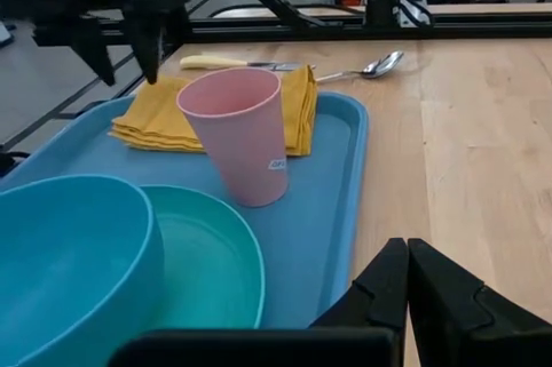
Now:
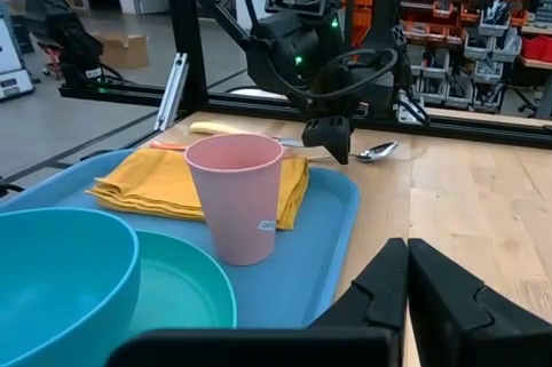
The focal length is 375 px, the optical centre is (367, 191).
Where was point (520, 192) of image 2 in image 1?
[539, 92]
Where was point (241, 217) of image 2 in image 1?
[249, 160]
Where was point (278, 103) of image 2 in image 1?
[268, 22]
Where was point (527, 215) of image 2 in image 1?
[547, 117]
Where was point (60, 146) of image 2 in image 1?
[57, 98]
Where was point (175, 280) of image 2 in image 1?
[197, 230]
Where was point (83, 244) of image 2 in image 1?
[98, 209]
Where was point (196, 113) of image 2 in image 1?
[183, 46]
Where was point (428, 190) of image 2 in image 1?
[440, 101]
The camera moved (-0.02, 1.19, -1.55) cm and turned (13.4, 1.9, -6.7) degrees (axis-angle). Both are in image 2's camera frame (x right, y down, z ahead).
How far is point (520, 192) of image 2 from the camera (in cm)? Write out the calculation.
Same point in image 1: (539, 92)
Lens distortion: small
Corrected for the turn = (539, 92) rotated by (-13.4, -1.9, 6.7) degrees = (525, 201)
Disparity in y = 201 - 192 = 9 px, too small to triangulate
Depth ≈ 52.9 cm
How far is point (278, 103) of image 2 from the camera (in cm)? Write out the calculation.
Same point in image 1: (268, 22)
Lens distortion: small
Corrected for the turn = (268, 22) rotated by (-13.4, -1.9, 6.7) degrees = (277, 108)
Disparity in y = 108 - 103 = 5 px, too small to triangulate
Depth ≈ 74.1 cm
